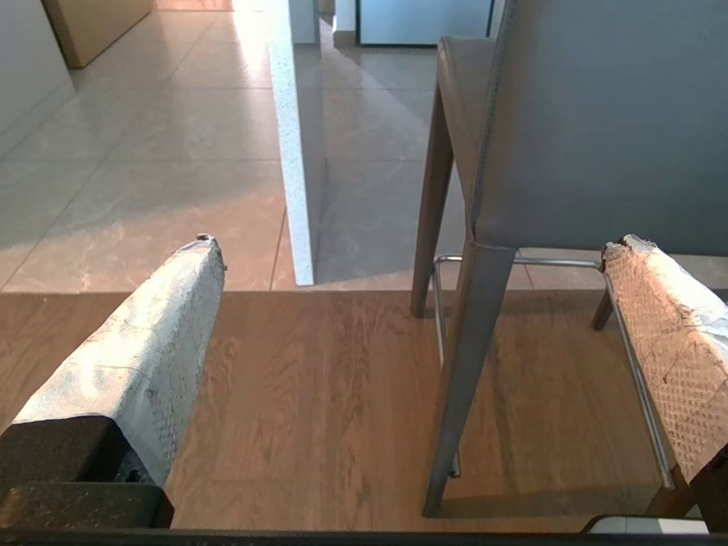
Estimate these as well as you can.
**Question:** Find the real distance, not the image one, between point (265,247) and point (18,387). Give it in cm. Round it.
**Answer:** Roughly 58cm.

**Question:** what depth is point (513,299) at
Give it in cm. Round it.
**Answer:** About 110cm from the camera.

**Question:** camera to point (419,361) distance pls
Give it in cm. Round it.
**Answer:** 97cm.

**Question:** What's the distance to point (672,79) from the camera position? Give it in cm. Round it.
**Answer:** 30cm, roughly.

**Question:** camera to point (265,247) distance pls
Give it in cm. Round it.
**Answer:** It's roughly 123cm from the lens.

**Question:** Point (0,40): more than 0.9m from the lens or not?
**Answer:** Yes

